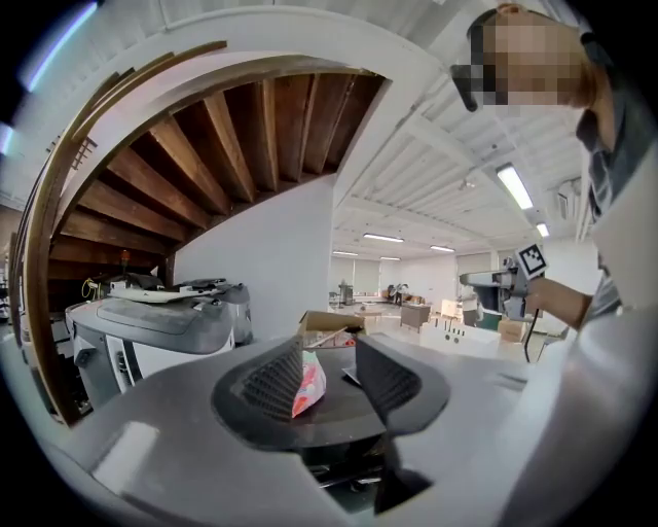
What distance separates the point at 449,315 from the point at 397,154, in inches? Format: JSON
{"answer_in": 211.4}
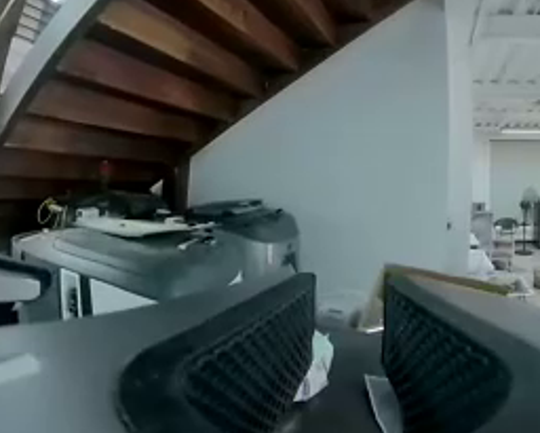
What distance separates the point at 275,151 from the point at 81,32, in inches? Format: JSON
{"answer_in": 49.3}
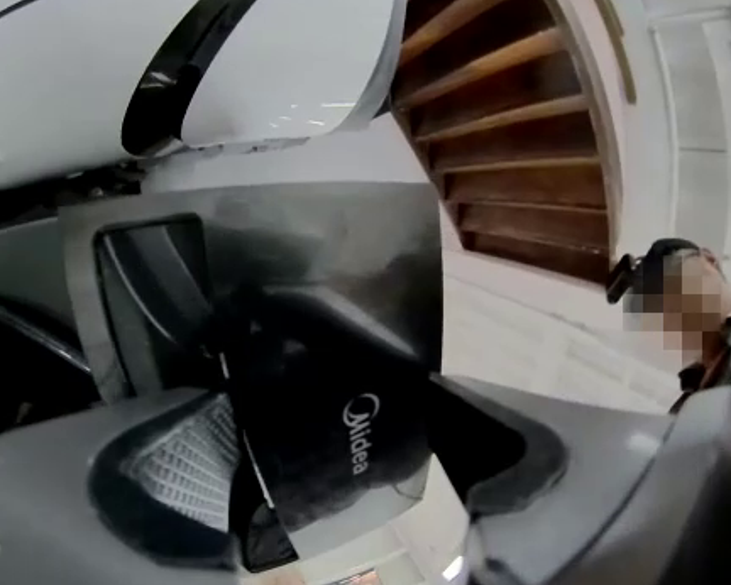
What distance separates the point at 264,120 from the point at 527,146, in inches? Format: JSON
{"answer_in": 51.1}
